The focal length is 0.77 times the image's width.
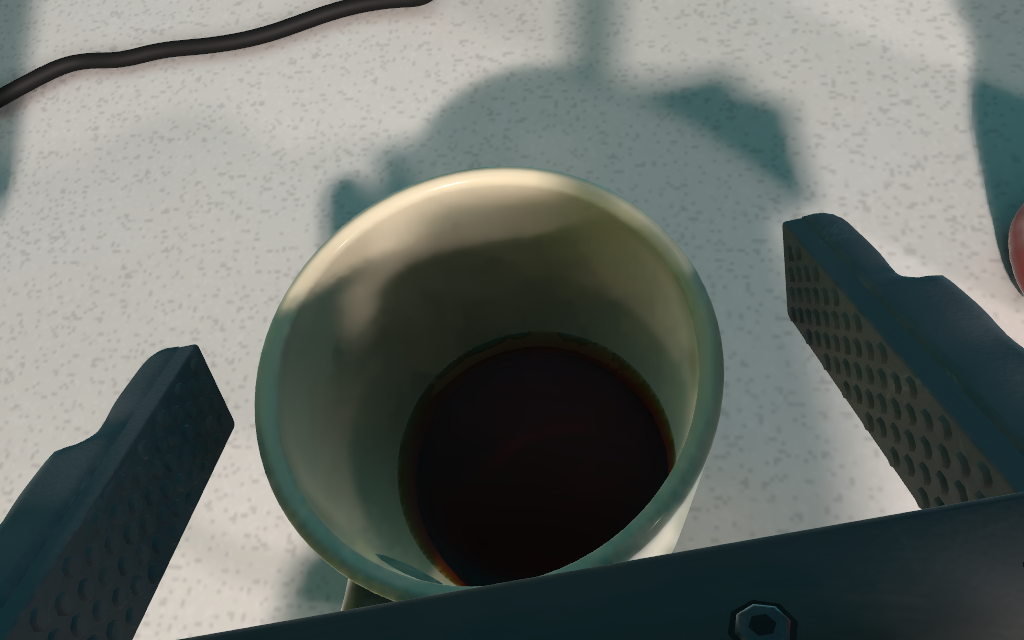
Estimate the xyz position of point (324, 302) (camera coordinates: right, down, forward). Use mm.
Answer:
(-36, -3, 152)

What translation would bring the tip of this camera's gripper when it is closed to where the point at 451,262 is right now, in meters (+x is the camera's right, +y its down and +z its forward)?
(-0.009, -0.014, 0.019)

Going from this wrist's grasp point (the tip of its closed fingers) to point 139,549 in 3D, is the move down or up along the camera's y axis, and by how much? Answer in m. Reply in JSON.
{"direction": "down", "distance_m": 0.033}

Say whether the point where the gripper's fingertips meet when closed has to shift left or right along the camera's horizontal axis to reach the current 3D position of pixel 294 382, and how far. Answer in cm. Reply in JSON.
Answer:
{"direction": "left", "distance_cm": 3.6}

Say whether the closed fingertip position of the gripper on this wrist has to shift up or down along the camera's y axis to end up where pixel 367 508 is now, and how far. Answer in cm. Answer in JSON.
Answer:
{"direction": "down", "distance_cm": 3.8}

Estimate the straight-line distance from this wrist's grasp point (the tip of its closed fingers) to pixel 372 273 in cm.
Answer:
2.8

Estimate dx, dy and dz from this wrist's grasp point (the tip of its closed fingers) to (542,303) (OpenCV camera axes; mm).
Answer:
(11, -6, 41)

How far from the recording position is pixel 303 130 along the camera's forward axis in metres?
0.285

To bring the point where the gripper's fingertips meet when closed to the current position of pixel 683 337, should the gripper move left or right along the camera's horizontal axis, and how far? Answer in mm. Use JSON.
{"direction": "right", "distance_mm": 35}

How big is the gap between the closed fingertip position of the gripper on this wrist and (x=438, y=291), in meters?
0.031

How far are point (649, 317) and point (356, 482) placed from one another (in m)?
0.070

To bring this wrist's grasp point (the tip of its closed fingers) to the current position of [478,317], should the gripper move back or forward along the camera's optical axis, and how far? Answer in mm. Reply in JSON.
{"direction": "forward", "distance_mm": 45}

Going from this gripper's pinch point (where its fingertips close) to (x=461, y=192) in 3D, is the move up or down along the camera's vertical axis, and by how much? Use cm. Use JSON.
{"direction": "up", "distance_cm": 2.6}

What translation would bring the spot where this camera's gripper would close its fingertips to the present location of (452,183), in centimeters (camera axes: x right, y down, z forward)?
(-0.7, -2.7, -0.3)

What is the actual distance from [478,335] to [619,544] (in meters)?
0.096

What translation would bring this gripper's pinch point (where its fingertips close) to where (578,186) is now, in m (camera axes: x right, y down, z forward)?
(0.016, -0.026, -0.008)

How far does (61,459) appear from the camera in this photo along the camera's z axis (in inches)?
4.87

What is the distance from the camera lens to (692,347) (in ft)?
0.447

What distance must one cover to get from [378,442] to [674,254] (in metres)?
0.089

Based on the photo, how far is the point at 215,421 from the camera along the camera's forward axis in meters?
0.152
